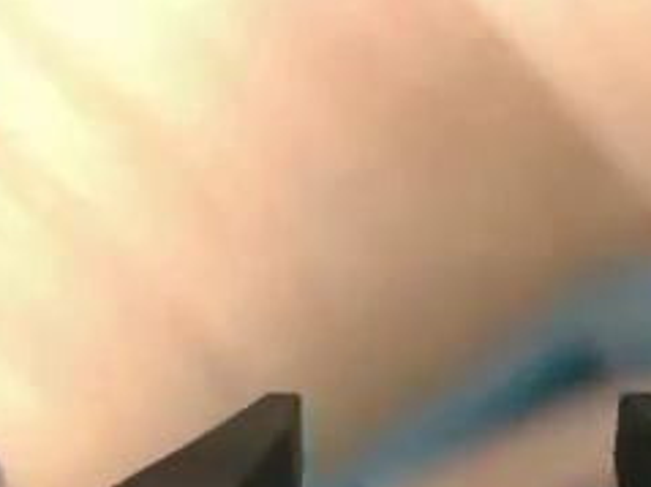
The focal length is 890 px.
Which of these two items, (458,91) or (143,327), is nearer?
(458,91)

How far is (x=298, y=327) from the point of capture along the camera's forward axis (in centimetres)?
19.8

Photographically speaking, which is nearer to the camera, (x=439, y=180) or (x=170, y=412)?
(x=439, y=180)

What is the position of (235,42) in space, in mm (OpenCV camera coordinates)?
(-18, -40, 180)

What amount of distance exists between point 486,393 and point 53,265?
10.2 centimetres

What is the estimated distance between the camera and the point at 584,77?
16.8 cm

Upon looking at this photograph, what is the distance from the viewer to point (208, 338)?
0.20 m

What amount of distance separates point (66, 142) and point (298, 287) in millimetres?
59

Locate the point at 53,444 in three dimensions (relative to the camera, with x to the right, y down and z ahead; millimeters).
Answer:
(-67, 50, 221)

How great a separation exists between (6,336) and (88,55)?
7.1 centimetres

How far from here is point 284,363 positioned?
20.1cm

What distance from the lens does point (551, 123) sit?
0.564 feet

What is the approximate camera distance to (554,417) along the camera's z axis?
0.584 feet

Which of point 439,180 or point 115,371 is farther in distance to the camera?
point 115,371

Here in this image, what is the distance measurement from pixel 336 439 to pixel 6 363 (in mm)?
81

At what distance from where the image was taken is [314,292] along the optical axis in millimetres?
194

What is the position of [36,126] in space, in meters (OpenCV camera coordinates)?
(-0.062, -0.025, 0.194)

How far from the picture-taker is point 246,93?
0.18 meters

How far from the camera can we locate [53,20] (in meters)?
0.19

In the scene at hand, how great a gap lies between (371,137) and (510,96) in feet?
0.10

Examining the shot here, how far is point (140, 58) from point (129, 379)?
0.07 meters
